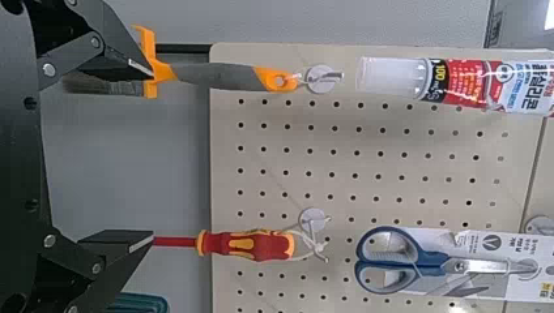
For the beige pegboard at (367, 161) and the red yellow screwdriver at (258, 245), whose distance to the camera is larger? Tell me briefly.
The more distant is the beige pegboard.

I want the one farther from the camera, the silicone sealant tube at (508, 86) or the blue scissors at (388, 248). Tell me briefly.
The blue scissors sits farther back.

